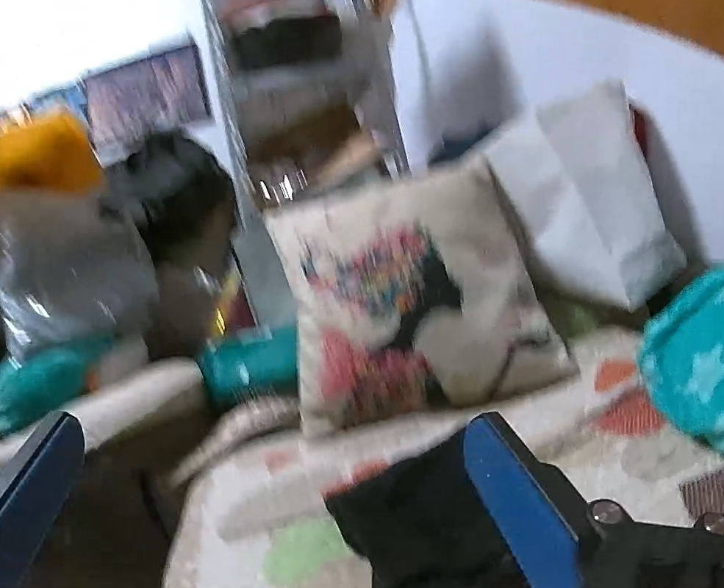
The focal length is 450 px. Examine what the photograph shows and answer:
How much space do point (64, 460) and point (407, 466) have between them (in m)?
0.341

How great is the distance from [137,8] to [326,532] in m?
2.809

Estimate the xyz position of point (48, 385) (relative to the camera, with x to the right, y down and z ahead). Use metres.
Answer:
(-0.465, 0.145, 0.553)

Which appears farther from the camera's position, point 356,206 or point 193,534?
point 356,206

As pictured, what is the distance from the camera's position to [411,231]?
0.634m

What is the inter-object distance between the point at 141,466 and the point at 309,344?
0.297 metres

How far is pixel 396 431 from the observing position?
0.556m

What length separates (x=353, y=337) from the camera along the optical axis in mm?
581

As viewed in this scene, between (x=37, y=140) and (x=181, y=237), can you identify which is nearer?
(x=37, y=140)

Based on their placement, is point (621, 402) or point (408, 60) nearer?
point (621, 402)

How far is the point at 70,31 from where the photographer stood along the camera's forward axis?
195.7cm

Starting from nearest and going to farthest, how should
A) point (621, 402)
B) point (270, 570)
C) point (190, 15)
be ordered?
1. point (270, 570)
2. point (621, 402)
3. point (190, 15)

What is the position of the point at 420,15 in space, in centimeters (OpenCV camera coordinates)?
(27.9, -109.2, 154.6)

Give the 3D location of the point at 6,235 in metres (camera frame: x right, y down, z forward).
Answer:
(-0.611, -0.101, 0.602)

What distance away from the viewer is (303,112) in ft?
3.581

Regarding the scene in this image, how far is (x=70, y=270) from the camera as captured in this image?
0.712 m

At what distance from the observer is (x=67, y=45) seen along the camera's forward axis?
1966mm

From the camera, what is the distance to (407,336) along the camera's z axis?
22.55 inches

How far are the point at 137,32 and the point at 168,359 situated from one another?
7.258 feet

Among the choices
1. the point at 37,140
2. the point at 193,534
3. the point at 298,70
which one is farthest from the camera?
the point at 298,70

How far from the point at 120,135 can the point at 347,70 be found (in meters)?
1.692

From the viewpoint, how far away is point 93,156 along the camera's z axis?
88.0cm

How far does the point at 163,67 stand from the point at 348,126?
1629mm
